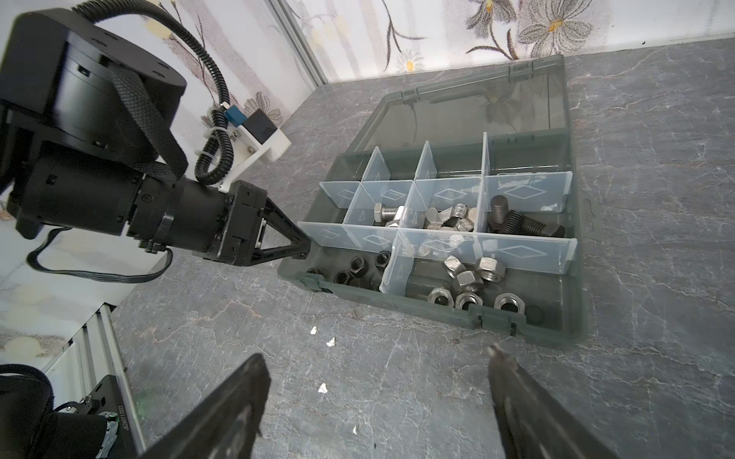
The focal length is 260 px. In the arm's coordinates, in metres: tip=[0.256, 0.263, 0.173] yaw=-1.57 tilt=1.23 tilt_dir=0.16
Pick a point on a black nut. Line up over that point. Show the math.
Black nut: at (358, 265)
Where the gripper would land: (460, 421)
Offset right in the picture ≈ -0.090 m
Offset up in the picture ≈ 0.152 m
Picture right, in the arm's axes = (cos(yaw), sin(yaw)) = (cos(-1.57), sin(-1.57)) = (0.001, -1.000)
Picture up, in the arm's axes = (-sin(yaw), cos(yaw)) = (1.000, 0.001)
Move = offset right × picture right + offset up × picture up = -0.090 × (0.001, -1.000) + 0.152 × (1.000, 0.001) = (0.152, 0.090) m
Goal = tip + move = (0.256, 0.263) + (0.152, 0.090) = (0.408, 0.353) m
Length of the move = √(0.152² + 0.090²) = 0.177 m
Lined up to begin with (within 0.02 m)? 0.177 ≥ 0.02, so no
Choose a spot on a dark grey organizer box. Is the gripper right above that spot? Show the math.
Dark grey organizer box: at (445, 152)
Where the gripper would land: (460, 421)
Offset right in the picture ≈ 0.046 m (as if seen from straight overhead; perspective puts the point's pixel left of the landing spot)
Offset up in the picture ≈ 0.250 m
Picture right, in the arm's axes = (cos(yaw), sin(yaw)) = (cos(-1.57), sin(-1.57)) = (0.001, -1.000)
Picture up, in the arm's axes = (-sin(yaw), cos(yaw)) = (1.000, 0.001)
Move = offset right × picture right + offset up × picture up = 0.046 × (0.001, -1.000) + 0.250 × (1.000, 0.001) = (0.250, -0.046) m
Goal = tip + move = (0.256, 0.263) + (0.250, -0.046) = (0.506, 0.217) m
Length of the move = √(0.250² + (-0.046)²) = 0.254 m
Lined up (within 0.02 m)? 0.254 ≥ 0.02, so no
